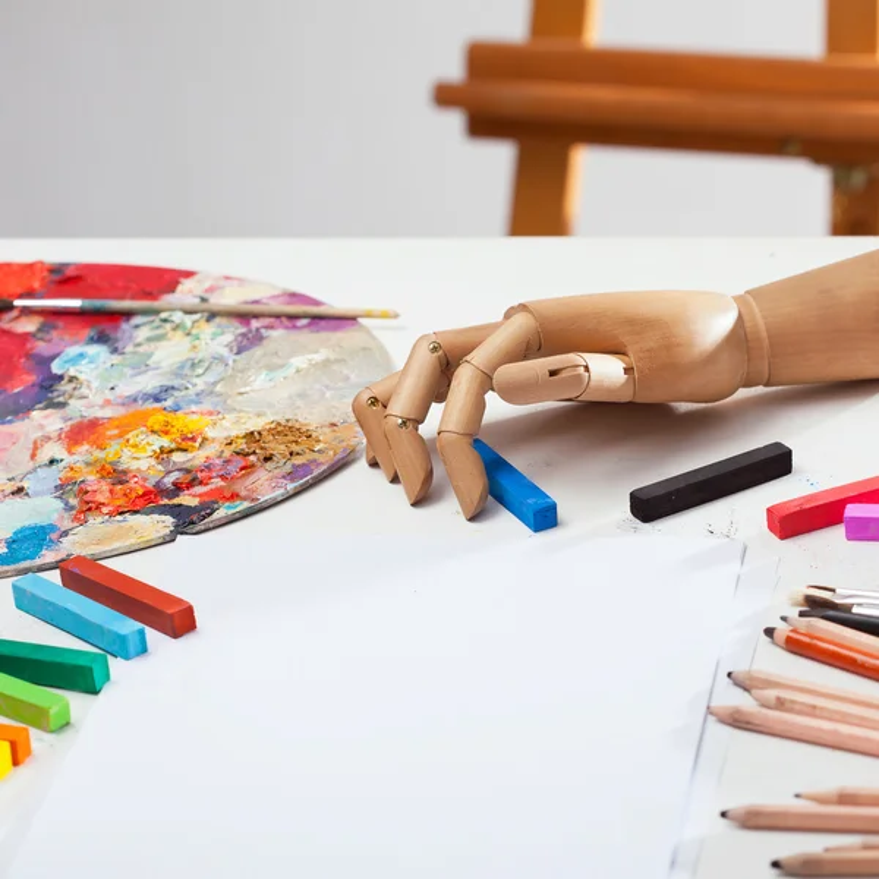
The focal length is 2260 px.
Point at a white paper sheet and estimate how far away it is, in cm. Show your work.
Location: (415, 730)
Edges: (40, 812), (714, 659)
Apparent size = √((714 − 40)² + (812 − 659)²) = 691 px
Real size ≈ 21.5 cm
Depth = focal length × real size ÷ apparent size = 2260 × 21.5 ÷ 691 = 70.3 cm
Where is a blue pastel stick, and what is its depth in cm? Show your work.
Location: (79, 617)
Edges: (12, 583), (145, 648)
Apparent size = √((145 − 12)² + (648 − 583)²) = 148 px
Real size ≈ 4.9 cm
Depth = focal length × real size ÷ apparent size = 2260 × 4.9 ÷ 148 = 74.8 cm
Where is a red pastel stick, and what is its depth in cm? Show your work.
Location: (128, 596)
Edges: (59, 564), (195, 626)
Apparent size = √((195 − 59)² + (626 − 564)²) = 149 px
Real size ≈ 5.0 cm
Depth = focal length × real size ÷ apparent size = 2260 × 5.0 ÷ 149 = 75.8 cm
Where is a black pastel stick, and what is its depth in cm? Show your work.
Location: (711, 482)
Edges: (630, 509), (793, 454)
Apparent size = √((793 − 630)² + (509 − 454)²) = 172 px
Real size ≈ 6.1 cm
Depth = focal length × real size ÷ apparent size = 2260 × 6.1 ÷ 172 = 80.2 cm
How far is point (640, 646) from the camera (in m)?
0.730
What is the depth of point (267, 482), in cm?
83.6
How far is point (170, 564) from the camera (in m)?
0.792
